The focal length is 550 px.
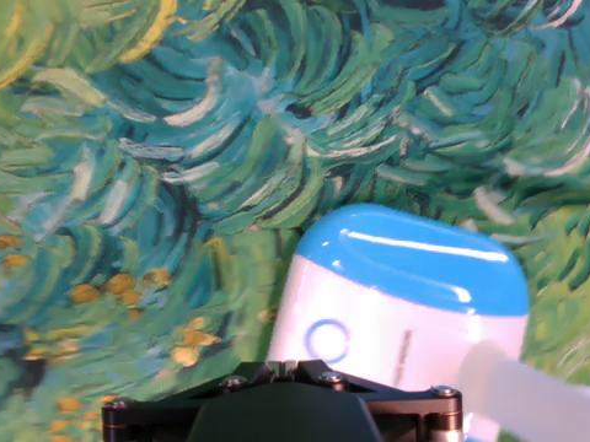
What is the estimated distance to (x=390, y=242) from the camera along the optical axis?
13.12 inches

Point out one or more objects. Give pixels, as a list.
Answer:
- round ring button (327, 340)

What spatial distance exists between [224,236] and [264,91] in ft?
0.301

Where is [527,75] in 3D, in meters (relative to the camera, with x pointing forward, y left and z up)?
(0.372, -0.154, 0.096)

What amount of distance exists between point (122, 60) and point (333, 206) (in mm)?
153

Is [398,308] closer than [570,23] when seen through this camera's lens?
Yes

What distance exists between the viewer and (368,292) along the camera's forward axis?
32.6 centimetres

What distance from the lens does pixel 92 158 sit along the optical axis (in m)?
0.321

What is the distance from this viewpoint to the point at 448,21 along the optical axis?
1.181 ft

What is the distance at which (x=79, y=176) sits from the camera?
32.0 cm

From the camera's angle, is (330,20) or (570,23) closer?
(330,20)

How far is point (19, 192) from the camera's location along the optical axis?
314mm

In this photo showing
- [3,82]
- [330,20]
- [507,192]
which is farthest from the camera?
[507,192]

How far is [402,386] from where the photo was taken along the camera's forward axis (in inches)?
13.00

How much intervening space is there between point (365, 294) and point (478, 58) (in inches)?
6.78

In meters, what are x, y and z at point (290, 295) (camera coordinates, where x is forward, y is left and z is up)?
(0.328, 0.003, -0.044)

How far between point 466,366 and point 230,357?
143mm

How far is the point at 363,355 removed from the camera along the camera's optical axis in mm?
325
